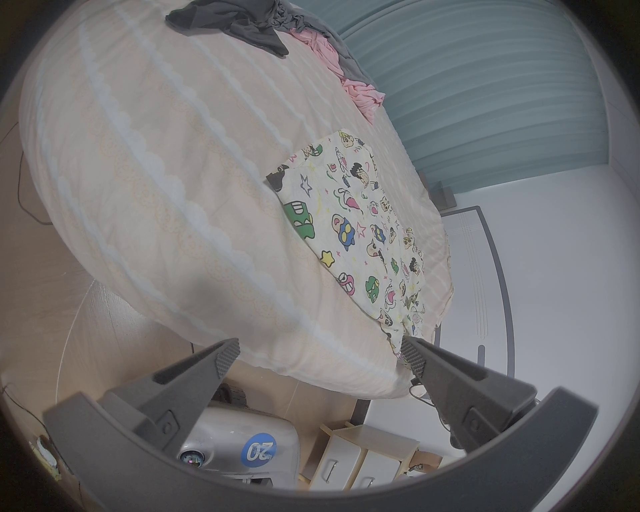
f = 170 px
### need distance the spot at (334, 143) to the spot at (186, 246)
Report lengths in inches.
11.7 in

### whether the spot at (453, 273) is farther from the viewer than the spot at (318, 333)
Yes

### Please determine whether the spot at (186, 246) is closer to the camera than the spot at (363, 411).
Yes

